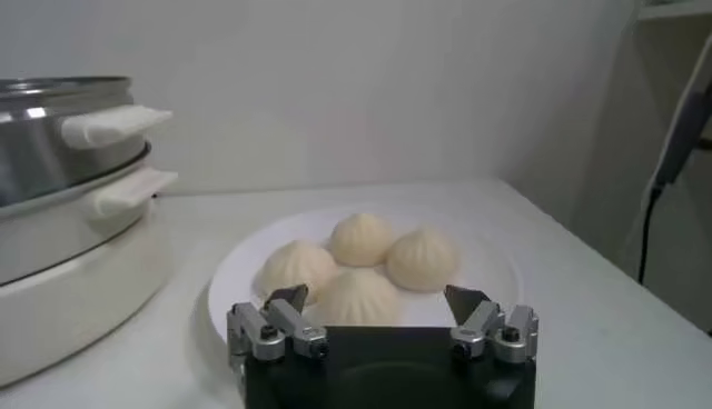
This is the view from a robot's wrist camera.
Need the closer of the spot at pixel <245, 30> and the spot at pixel <269, 193> to the camera. Answer in a sentence. Answer: It's the spot at pixel <245, 30>.
distance camera the spot at pixel <424, 310>
[millimeters] Answer in a sentence. Answer: It's 379 millimetres away.
The spot at pixel <332, 356> vs the spot at pixel <593, 140>, which is nearer the lens? Tell me briefly. Answer: the spot at pixel <332, 356>
Depth reading at the spot at pixel <686, 29> (millimeters)? Answer in a sentence. Answer: That's 578 millimetres.
